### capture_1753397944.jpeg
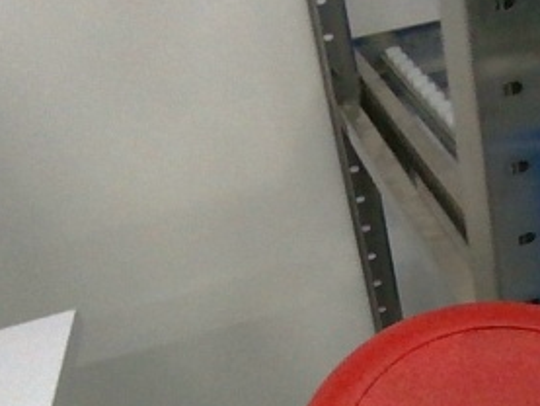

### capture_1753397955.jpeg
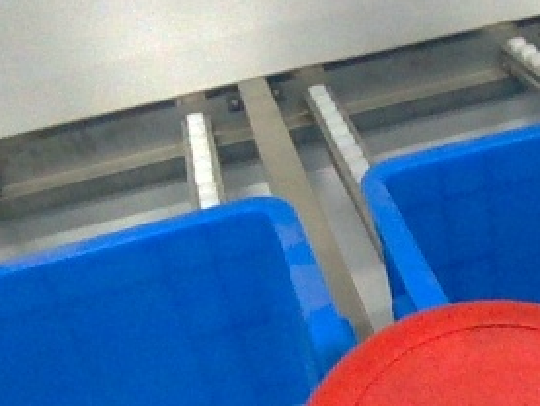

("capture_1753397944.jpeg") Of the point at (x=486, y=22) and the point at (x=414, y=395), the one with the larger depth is the point at (x=486, y=22).
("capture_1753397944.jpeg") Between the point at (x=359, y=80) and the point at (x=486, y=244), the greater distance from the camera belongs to the point at (x=359, y=80).
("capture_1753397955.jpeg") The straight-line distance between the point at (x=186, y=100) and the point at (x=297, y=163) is 0.295 m.
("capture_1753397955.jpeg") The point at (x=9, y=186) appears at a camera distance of 1.094 m.
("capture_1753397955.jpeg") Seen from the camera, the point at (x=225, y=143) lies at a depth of 1.057 m.
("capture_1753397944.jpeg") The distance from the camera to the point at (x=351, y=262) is 1.350 m.
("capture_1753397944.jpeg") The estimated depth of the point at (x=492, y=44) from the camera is 0.445 m.
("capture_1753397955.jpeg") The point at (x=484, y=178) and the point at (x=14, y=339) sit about 0.290 m from each other.
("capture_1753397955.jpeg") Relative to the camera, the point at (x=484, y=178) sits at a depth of 0.472 m.
